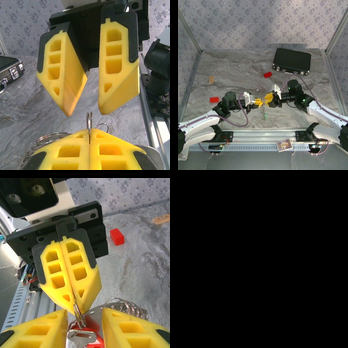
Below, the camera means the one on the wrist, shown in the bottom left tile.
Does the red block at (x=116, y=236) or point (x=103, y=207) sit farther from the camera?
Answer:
Point (x=103, y=207).
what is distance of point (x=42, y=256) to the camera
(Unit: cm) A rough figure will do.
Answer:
12 cm.
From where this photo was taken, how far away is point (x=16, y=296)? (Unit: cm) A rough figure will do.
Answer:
40 cm.
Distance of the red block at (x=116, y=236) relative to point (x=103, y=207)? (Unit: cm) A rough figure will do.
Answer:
27 cm.
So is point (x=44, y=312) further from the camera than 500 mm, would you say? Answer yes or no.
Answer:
No.
